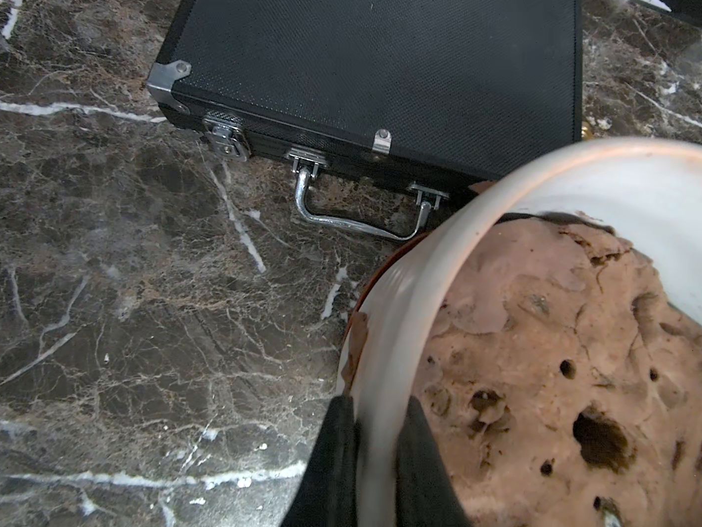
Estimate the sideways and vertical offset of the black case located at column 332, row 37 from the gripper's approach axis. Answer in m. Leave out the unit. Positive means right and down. (-0.029, -0.090)
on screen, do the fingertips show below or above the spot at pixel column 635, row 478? Above
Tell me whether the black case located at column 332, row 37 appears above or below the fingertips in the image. Above
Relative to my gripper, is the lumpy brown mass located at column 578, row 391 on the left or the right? right
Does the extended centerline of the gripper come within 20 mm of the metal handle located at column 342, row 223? No
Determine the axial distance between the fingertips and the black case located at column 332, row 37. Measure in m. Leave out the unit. 0.198
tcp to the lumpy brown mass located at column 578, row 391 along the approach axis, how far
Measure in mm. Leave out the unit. 19
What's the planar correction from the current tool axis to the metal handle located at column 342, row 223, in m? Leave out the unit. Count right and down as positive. (-0.025, 0.028)
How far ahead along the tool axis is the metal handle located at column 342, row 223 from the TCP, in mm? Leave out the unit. 164
